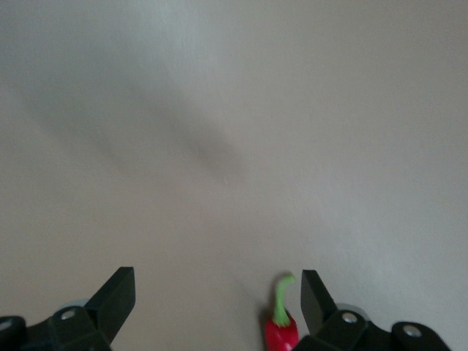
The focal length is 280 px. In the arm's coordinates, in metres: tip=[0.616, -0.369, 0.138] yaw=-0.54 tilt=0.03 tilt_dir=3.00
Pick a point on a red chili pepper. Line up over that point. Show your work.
Red chili pepper: at (282, 329)
Spot straight below the gripper: (230, 223)
Error right in the image: about 0.054 m
Error up in the image: about -0.105 m
Image right, in the arm's axes = (cos(yaw), sin(yaw)) = (cos(-0.54), sin(-0.54)) = (0.858, -0.514)
Image up, in the arm's axes = (-sin(yaw), cos(yaw)) = (0.514, 0.858)
Move = error right * image right + error up * image up = 0.054 * (0.858, -0.514) + (-0.105) * (0.514, 0.858) = (-0.008, -0.118) m
New position = tip + move = (0.616, -0.369) + (-0.008, -0.118) = (0.608, -0.487) m
Length of the move = sqrt((-0.008)^2 + (-0.118)^2) = 0.118 m
Lined up already (within 0.02 m)? 0.118 >= 0.02, so no
